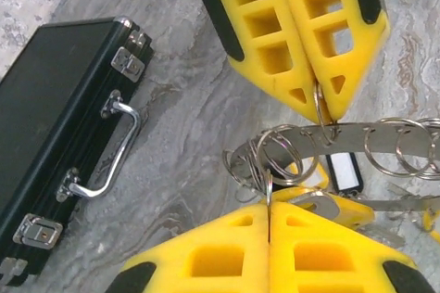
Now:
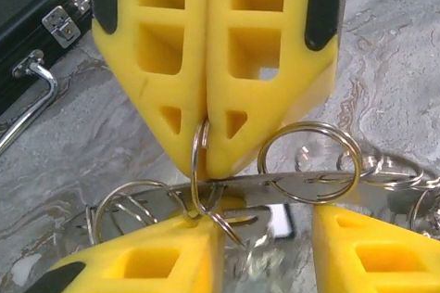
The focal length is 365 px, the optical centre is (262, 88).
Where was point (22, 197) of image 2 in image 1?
[139, 216]
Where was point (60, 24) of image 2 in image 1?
[126, 62]
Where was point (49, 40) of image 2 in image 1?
[121, 79]
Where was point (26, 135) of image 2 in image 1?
[127, 165]
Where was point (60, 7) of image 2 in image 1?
[122, 48]
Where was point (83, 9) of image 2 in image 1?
[141, 43]
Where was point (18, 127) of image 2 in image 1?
[120, 158]
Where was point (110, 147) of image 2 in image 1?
[198, 158]
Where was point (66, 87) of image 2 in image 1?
[146, 115]
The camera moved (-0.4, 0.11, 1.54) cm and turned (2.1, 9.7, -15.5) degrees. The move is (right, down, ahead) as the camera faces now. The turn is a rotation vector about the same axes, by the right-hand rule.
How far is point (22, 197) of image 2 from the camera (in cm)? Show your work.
Match in image 1: (139, 216)
Lens distortion: small
Corrected for the turn = (139, 216) rotated by (-2.1, -9.7, 15.5) degrees = (28, 192)
Disparity in x = 28 - 22 = 6 px, too small to triangulate
Depth ≈ 29.7 cm
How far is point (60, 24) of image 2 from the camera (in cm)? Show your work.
Match in image 1: (126, 62)
Lens distortion: small
Corrected for the turn = (126, 62) rotated by (-2.1, -9.7, 15.5) degrees = (63, 27)
Disparity in x = 63 - 60 = 3 px, too small to triangulate
Depth ≈ 38.0 cm
